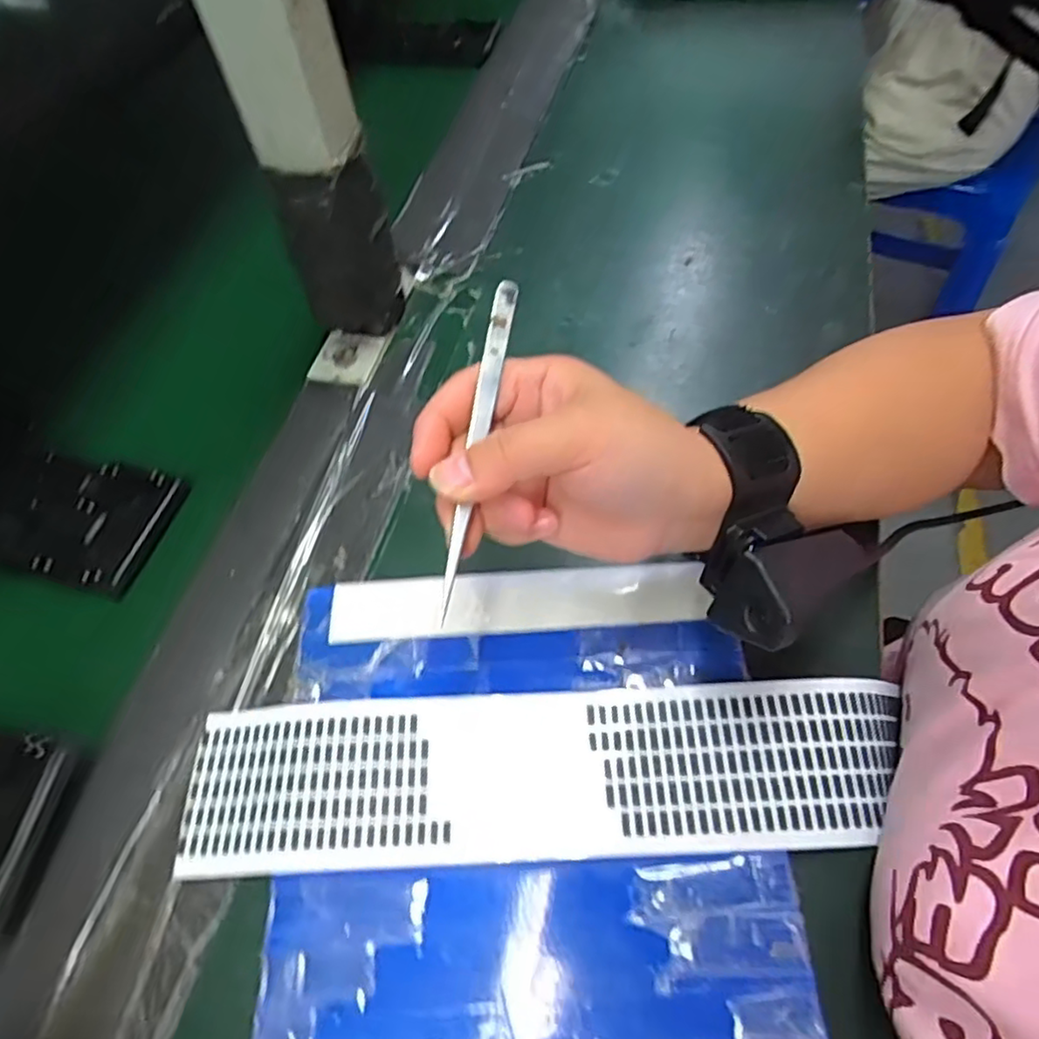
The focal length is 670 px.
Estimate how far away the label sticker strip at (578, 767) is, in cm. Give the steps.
Edges: (189, 795), (895, 762)
True span ≈ 29.9 cm
Apparent span = sqrt((895 - 189)^2 + (795 - 762)^2) = 707 px
Distance = focal length * true span / apparent span = 670 * 29.9 / 707 = 28.3 cm
